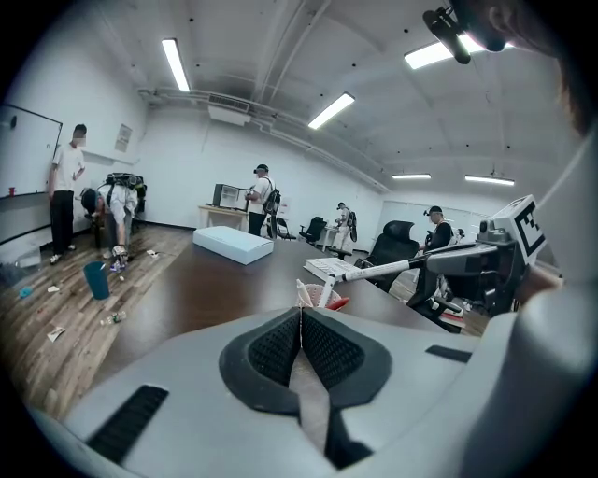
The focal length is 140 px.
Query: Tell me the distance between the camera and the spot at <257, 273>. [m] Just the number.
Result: 0.49
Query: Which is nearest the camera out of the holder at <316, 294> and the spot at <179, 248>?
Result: holder at <316, 294>
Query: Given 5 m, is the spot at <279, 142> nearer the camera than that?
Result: yes
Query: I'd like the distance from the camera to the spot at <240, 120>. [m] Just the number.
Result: 2.72
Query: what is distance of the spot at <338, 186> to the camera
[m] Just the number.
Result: 4.56
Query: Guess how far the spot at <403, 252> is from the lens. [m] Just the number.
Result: 0.99
